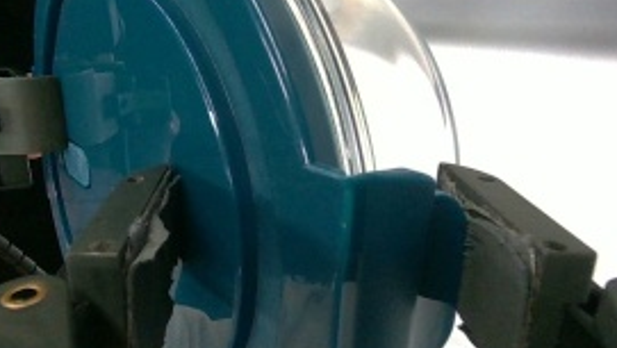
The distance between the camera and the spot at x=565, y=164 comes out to 230 millimetres.
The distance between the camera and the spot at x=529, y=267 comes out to 71 millimetres.
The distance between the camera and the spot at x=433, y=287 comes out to 85 millimetres.
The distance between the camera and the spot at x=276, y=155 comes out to 76 millimetres.
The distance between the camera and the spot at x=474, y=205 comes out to 86 millimetres.
